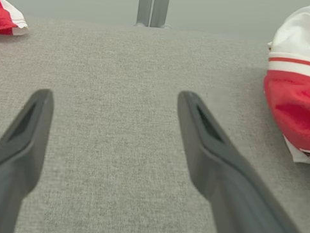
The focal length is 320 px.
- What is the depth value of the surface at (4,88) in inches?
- Its depth is about 11.1in.
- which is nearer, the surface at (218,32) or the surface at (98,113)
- The surface at (98,113) is in front.
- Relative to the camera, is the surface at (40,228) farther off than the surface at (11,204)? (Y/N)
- Y
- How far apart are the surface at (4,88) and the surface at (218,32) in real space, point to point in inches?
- approx 26.3in
